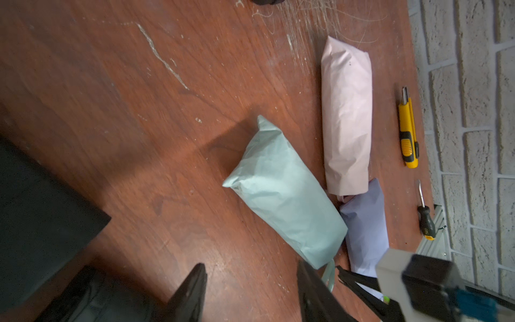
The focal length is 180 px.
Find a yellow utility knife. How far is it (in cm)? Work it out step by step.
Pixel: (406, 122)
Edge pixels: (402, 87), (412, 168)
Apparent size = √((412 - 402)² + (168 - 87)²) = 82 px
Physical size ≈ 15.2 cm
Depth = focal length · physical size / apparent size = 180 · 15.2 / 82 = 33.4 cm
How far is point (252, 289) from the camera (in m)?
0.20
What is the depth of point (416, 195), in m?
0.42
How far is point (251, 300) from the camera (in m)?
0.20
